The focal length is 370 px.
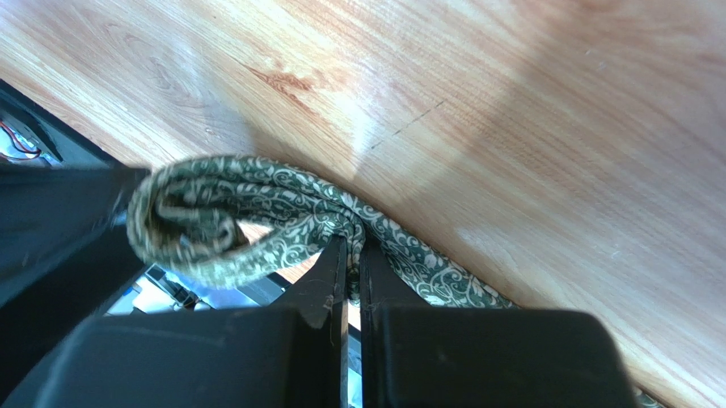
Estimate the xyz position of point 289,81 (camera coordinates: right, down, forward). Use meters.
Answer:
(-0.020, -0.035, 0.106)

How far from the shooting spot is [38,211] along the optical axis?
118 mm

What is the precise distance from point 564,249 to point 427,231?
0.042m

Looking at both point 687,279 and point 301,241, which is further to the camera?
point 301,241

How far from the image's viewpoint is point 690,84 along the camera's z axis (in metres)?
0.055

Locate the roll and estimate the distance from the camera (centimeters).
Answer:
(353, 247), 12.9 centimeters

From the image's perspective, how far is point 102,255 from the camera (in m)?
0.154

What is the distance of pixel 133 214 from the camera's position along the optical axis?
129 millimetres

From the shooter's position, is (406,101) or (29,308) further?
(29,308)

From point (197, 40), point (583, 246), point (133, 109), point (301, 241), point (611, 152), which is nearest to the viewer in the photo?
point (611, 152)

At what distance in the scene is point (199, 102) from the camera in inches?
5.70

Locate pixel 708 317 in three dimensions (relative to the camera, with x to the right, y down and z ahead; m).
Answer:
(0.084, 0.027, 0.087)

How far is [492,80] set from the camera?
72mm

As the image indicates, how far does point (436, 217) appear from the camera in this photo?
0.117m

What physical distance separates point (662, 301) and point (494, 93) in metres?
0.070

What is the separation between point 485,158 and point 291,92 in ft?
0.194

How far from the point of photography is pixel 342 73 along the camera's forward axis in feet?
0.304

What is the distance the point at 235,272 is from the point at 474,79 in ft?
0.338
